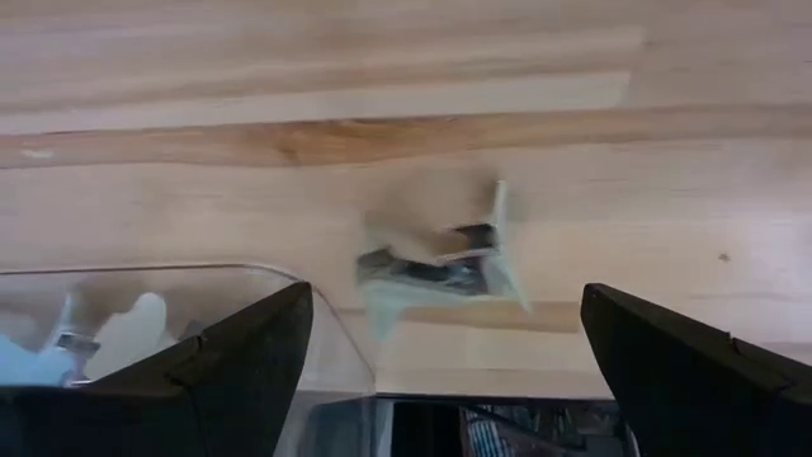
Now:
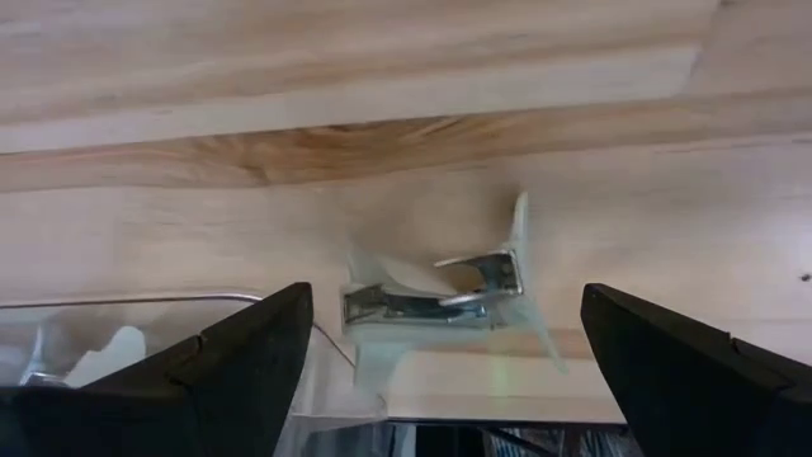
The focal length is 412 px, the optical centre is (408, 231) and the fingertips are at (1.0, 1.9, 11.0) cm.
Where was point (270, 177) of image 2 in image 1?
[301, 159]
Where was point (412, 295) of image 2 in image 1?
[412, 259]
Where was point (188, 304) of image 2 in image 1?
[210, 271]
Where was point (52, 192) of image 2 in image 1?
[107, 165]
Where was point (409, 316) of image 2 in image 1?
[408, 276]
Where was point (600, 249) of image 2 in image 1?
[561, 226]
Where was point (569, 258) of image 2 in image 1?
[537, 233]
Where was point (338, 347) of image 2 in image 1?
[340, 317]
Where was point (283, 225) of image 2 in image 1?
[308, 199]
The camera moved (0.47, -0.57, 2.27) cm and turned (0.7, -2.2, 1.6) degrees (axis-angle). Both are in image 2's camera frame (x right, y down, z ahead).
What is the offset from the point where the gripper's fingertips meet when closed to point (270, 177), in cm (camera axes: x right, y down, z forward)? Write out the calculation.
In image 1: (301, 159)
Lens distortion: small
With the camera's turn undone = (301, 159) rotated by (-0.7, 2.2, -1.6) degrees = (316, 168)
Disparity in x = 316 - 270 = 46 px
Pixels from centre = 316 - 408 = -92 px
Depth = (focal length × move right - pixels from centre × move ahead) / disparity = (412 × 0.47 - (-92) × 2.27) / 46 = (193.64 - (-208.84)) / 46 = 402.48 / 46 = 8.7 cm
Right of the camera = (x - centre x) × depth / focal length = (270 - 408) × 8.7 / 412 = -2.9 cm
Down from the camera = (y - centre y) × depth / focal length = (177 - 231) × 8.7 / 412 = -1.1 cm
Offset = (right, down, depth) - fingertips = (-2.9, -1.1, 8.7) - (1.0, 1.9, 11.0) = (-3.9, -3.0, -2.3) cm
Would closing now pinch that exact spot? no
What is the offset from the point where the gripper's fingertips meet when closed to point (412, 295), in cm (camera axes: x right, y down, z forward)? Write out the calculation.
In image 1: (412, 259)
Lens distortion: small
With the camera's turn undone = (412, 259) rotated by (-0.7, 2.2, -1.6) degrees = (429, 264)
Disparity in y = 264 - 295 = -31 px
Pixels from centre = 264 - 231 = 33 px
Depth = (focal length × move down - pixels from centre × move ahead) / disparity = (412 × (-0.57) - 33 × 2.27) / (-31) = (-234.84 - 74.91) / (-31) = -309.75 / (-31) = 10.0 cm
Right of the camera = (x - centre x) × depth / focal length = (412 - 408) × 10.0 / 412 = 0.1 cm
Down from the camera = (y - centre y) × depth / focal length = (295 - 231) × 10.0 / 412 = 1.6 cm
Offset = (right, down, depth) - fingertips = (0.1, 1.6, 10.0) - (1.0, 1.9, 11.0) = (-0.9, -0.3, -1.0) cm
Would closing now pinch that exact spot? yes
